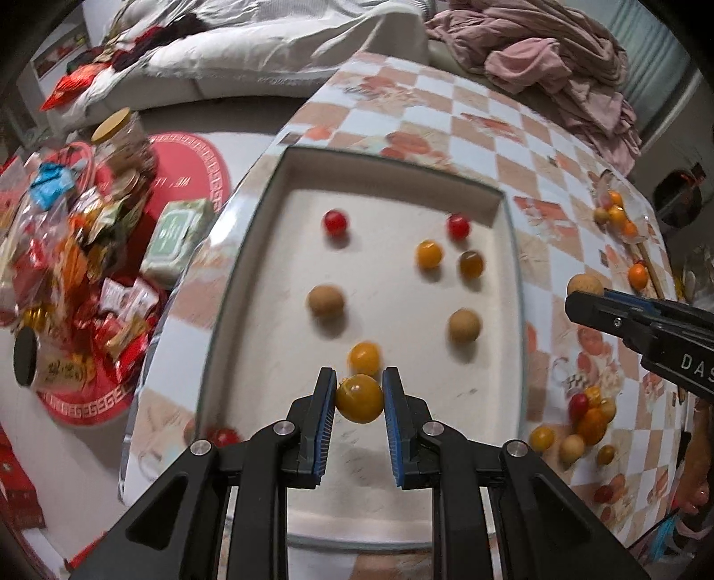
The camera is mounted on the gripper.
<question>Distance of the spot at pixel (527, 106) from the lens?</question>
<answer>23.5 in</answer>
<question>Distance of the spot at pixel (473, 104) from the lens?</question>
<answer>13.3 in</answer>
<question>Distance of the spot at pixel (487, 174) from the lens?</question>
<answer>10.8 in</answer>
<question>Distance of the spot at pixel (285, 370) from the lens?</question>
<answer>7.0 in</answer>
<question>Distance of the spot at pixel (547, 185) from the lens?</question>
<answer>11.3 in</answer>
